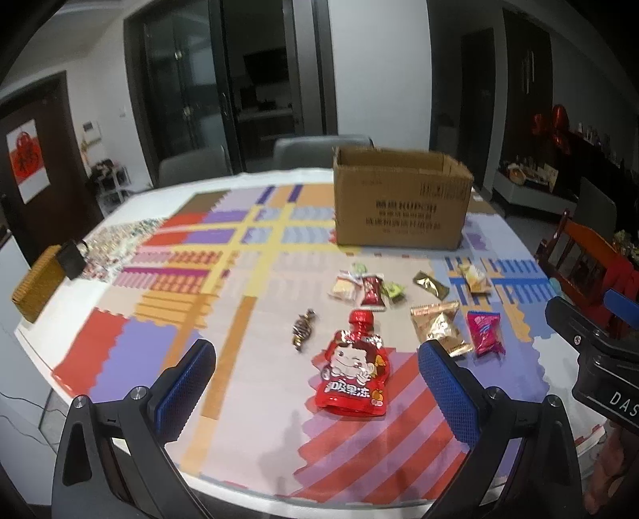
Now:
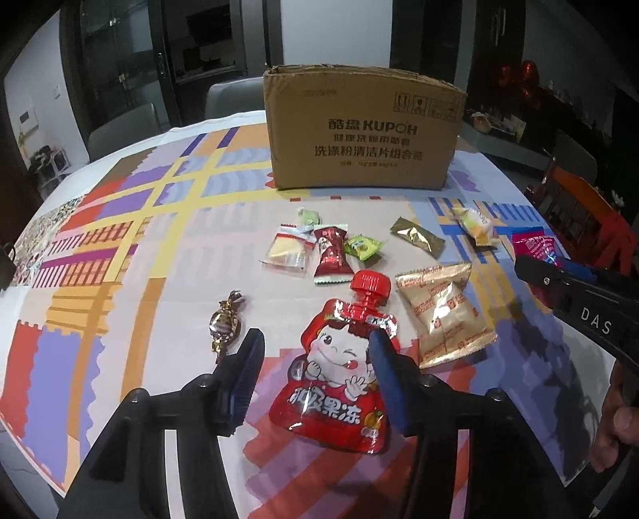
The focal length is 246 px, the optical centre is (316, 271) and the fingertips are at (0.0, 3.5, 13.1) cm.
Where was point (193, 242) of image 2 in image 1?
[278, 275]
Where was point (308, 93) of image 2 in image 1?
[364, 182]
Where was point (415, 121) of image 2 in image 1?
[435, 202]
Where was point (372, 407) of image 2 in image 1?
[375, 388]
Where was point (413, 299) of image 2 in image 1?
[419, 322]
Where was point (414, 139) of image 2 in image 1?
[434, 214]
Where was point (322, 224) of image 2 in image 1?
[367, 273]
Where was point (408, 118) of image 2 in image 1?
[430, 200]
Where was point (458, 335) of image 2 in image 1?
[445, 344]
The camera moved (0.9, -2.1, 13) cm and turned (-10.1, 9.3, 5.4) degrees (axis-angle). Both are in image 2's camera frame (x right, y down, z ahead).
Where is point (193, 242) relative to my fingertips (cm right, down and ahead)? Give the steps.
Match in image 1: (278, 275)
Lens distortion: too large to triangulate
Estimated depth ≈ 25.3 cm
Right of the camera ≈ -13.9 cm
Down from the camera ≈ -3.3 cm
From the fingertips = (right, down, depth) - fingertips = (-13.9, -3.3, 25.3) - (0.0, 3.5, 13.1) = (-13.9, -6.8, 12.2) cm
Would closing now pinch that exact spot? no
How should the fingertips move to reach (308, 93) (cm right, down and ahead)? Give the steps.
Match in image 1: (364, 182)
Lens distortion: too large to triangulate
Estimated depth ≈ 19.7 cm
Right of the camera ≈ -0.8 cm
Down from the camera ≈ -17.7 cm
From the fingertips = (right, down, depth) - fingertips = (-0.8, -17.7, 19.7) - (0.0, 3.5, 13.1) = (-0.8, -21.2, 6.6) cm
Would closing now pinch that exact spot? no
